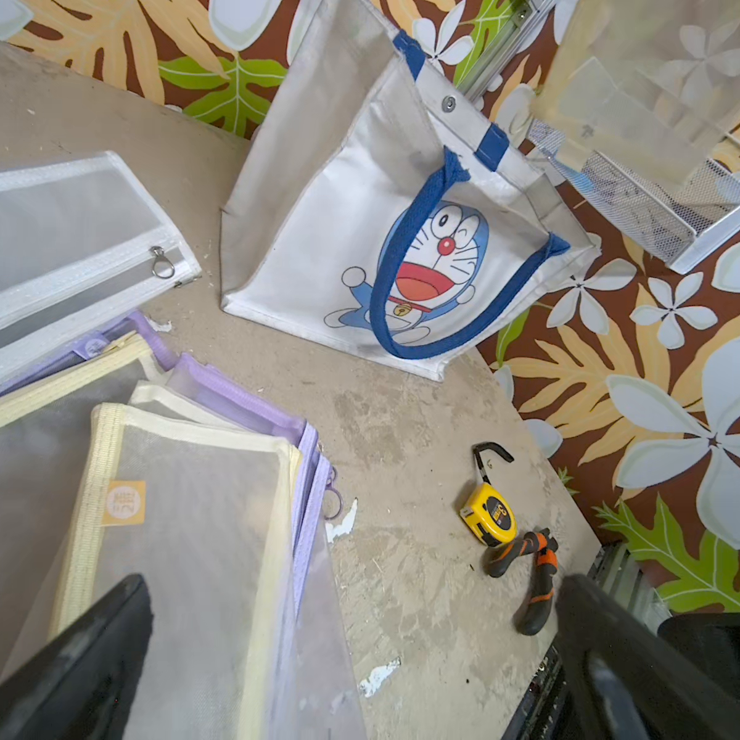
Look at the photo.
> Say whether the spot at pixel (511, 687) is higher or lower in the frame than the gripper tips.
In the frame, the spot at pixel (511, 687) appears lower than the gripper tips.
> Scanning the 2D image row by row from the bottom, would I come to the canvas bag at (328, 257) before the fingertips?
No.
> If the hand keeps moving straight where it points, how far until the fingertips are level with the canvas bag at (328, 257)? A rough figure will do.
Roughly 307 mm.
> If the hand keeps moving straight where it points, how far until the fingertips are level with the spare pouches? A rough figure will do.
Roughly 102 mm.
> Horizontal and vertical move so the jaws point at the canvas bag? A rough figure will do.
That's 24 mm to the left and 2 mm up.
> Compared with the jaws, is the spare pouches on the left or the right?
That's left.
